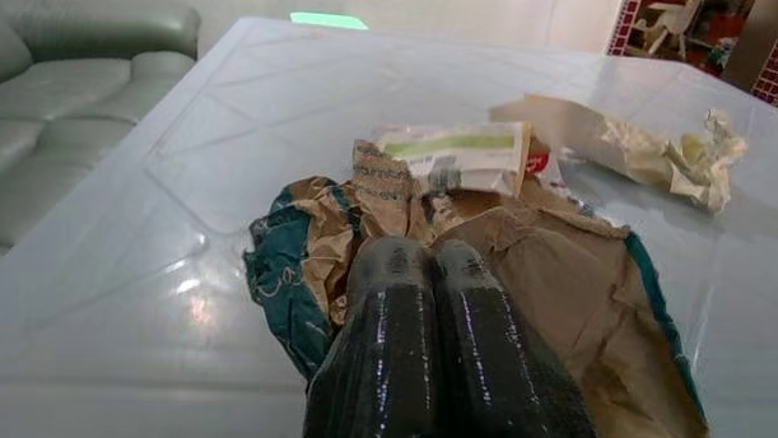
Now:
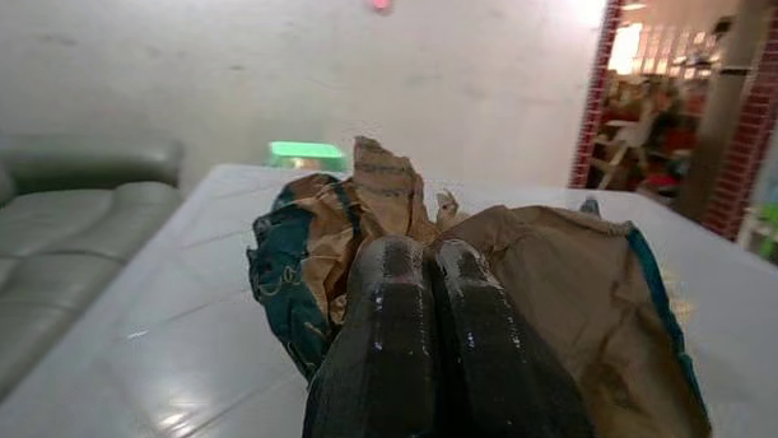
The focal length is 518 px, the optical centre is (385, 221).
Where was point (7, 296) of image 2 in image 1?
[37, 156]
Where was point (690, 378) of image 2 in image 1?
on the gripper
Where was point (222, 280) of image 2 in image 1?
[259, 115]
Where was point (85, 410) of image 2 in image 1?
[140, 209]
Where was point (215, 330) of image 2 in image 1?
[259, 154]
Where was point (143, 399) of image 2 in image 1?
[195, 204]
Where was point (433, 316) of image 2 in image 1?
on the gripper
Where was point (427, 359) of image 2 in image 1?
on the gripper
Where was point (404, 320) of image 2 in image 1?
on the gripper
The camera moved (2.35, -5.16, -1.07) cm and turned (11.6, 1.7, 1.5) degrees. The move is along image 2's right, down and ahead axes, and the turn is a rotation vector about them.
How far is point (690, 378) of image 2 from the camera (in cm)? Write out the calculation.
Same point in image 1: it moves with the camera, so can't triangulate
Depth by eye ≈ 11.2 cm
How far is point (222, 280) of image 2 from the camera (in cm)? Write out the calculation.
Same point in image 1: (259, 115)
Lens distortion: small
With the camera's turn undone = (259, 115) rotated by (-11.6, -1.7, -1.5) degrees = (244, 224)
Disparity in y = 224 − 280 = -56 px
Pixels from centre = 224 − 221 = 3 px
Depth = (focal length × move down − pixels from centre × move ahead) ÷ disparity = (518 × (-5.16) − 3 × (-1.07)) ÷ (-56) = (-2672.88 − (-3.21)) ÷ (-56) = -2669.67 ÷ (-56) = 47.7 cm
